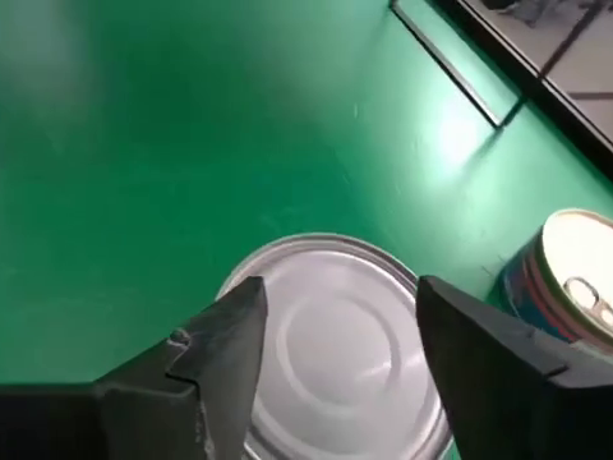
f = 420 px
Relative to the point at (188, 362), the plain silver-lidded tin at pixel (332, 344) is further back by 81 millimeters.
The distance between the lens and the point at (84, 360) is 179 millimeters.
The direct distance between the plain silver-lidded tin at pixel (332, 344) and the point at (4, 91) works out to 259 millimeters.
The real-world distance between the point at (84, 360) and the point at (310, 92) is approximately 252 millimeters.
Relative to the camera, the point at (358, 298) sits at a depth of 153 millimeters.
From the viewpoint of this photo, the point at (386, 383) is 139 millimeters away.
